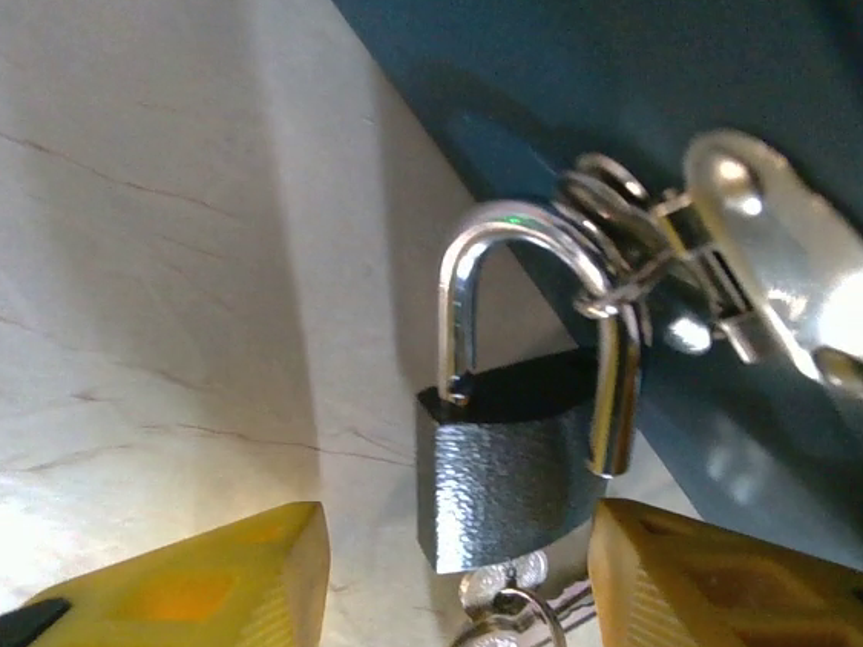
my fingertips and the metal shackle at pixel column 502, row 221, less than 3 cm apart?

No.

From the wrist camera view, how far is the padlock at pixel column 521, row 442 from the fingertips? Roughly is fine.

About 0.02 m.

